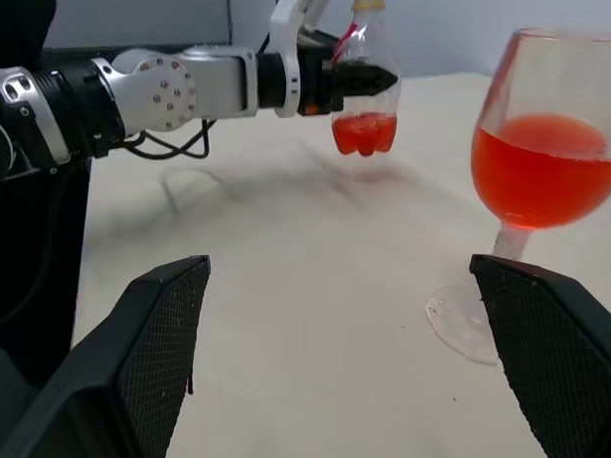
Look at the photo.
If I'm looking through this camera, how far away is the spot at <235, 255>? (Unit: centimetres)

approximately 31.2 cm

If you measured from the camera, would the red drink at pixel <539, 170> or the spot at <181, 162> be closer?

the red drink at pixel <539, 170>

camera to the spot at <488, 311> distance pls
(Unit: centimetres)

approximately 9.7 cm

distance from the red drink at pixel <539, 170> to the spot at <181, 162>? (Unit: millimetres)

approximately 369 mm

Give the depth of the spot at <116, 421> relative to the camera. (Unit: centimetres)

approximately 5.7 cm

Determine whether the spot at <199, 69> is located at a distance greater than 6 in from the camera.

yes

